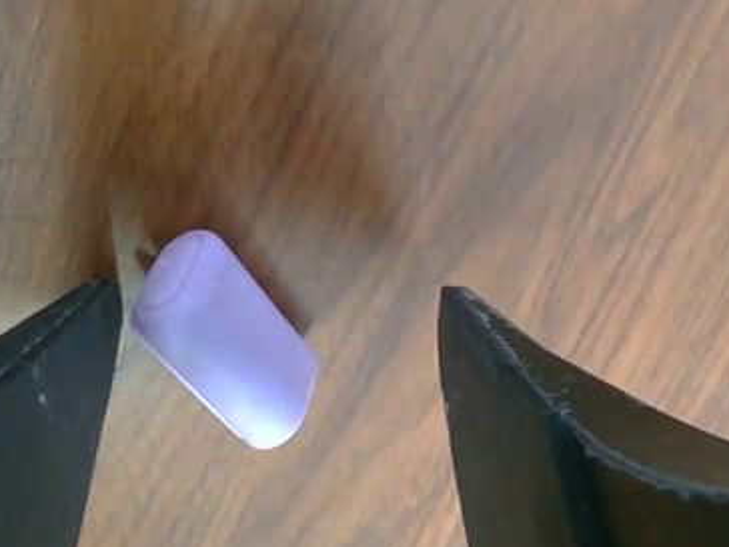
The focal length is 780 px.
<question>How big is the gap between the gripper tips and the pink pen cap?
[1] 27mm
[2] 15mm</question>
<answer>[2]</answer>
